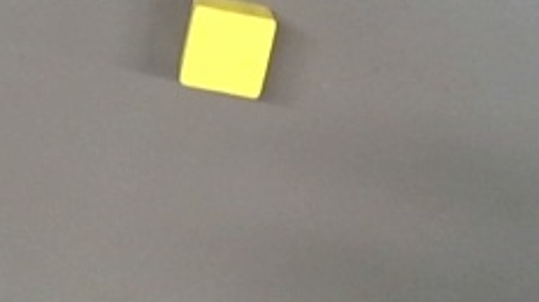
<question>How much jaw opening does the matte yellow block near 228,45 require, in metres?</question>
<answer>Close to 0.052 m.</answer>
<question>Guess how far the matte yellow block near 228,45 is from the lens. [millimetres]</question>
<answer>Around 545 mm.</answer>
